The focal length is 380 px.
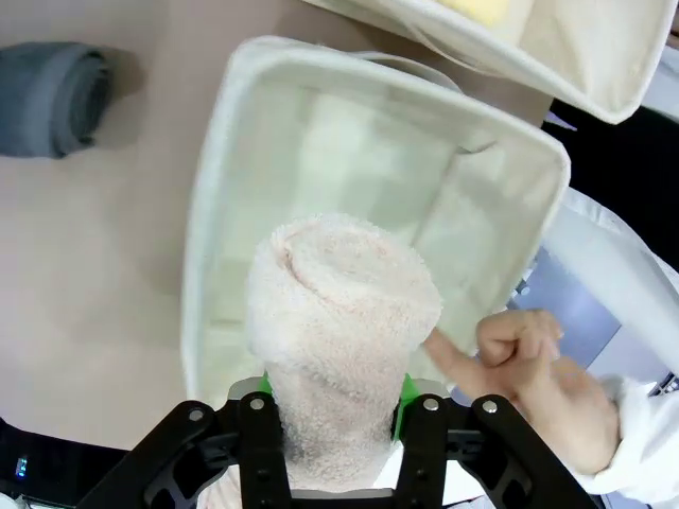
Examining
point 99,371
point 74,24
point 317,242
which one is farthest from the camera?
point 99,371

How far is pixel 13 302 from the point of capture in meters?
0.293

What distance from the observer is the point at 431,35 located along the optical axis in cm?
18.1

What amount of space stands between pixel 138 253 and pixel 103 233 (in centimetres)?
3.7

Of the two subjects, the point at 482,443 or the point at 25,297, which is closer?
the point at 482,443

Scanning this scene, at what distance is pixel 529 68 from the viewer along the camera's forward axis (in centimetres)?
16.0

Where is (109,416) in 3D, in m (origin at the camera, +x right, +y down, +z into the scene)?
(-0.303, 0.203, 0.418)

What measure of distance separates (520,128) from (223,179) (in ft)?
0.540

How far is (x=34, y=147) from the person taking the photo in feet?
0.571

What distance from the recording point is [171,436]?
88 millimetres

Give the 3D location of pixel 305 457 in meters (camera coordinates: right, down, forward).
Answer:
(-0.011, 0.063, 0.113)

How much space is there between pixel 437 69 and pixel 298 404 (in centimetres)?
27.8

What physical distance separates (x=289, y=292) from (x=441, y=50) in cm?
18.9

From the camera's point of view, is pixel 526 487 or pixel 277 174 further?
pixel 277 174

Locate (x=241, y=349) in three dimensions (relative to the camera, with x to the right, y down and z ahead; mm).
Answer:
(-93, 83, 352)

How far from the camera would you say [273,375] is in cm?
11.3

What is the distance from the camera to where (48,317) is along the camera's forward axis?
314 millimetres

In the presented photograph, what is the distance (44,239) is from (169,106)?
16.7cm

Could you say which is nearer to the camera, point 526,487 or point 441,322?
point 526,487

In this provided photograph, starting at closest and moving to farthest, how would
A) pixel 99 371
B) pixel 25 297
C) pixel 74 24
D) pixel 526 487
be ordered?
pixel 526 487 < pixel 74 24 < pixel 25 297 < pixel 99 371

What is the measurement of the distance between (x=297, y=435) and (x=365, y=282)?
0.171 feet

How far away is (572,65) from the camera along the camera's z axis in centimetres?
21.6

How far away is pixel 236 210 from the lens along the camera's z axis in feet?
1.005
